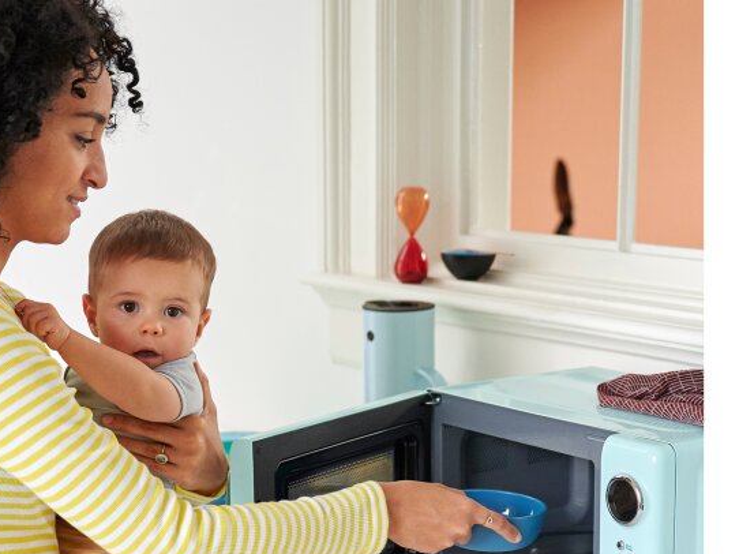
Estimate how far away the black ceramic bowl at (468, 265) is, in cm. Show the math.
Edges: (440, 254), (494, 262)
Physical span ~ 8.5 cm
Span in the image = sqrt((494 - 440)**2 + (262 - 254)**2) = 55 px
Focal length ~ 1220 px
Depth = focal length * physical span / span in the image = 1220 * 8.5 / 55 = 188.5 cm
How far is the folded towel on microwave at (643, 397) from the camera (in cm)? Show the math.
Edges: (596, 396), (704, 396)
Physical span ~ 11.5 cm
Span in the image = 704 - 596 = 108 px
Depth = focal length * physical span / span in the image = 1220 * 11.5 / 108 = 129.9 cm
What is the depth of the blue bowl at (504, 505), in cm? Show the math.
Edges: (458, 547), (546, 506)
Physical span ~ 10.1 cm
Span in the image = sqrt((546 - 458)**2 + (547 - 506)**2) = 97 px
Depth = focal length * physical span / span in the image = 1220 * 10.1 / 97 = 127.0 cm
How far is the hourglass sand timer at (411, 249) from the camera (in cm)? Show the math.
Edges: (413, 185), (411, 284)
Physical span ~ 15.5 cm
Span in the image = sqrt((413 - 411)**2 + (284 - 185)**2) = 99 px
Depth = focal length * physical span / span in the image = 1220 * 15.5 / 99 = 191.0 cm
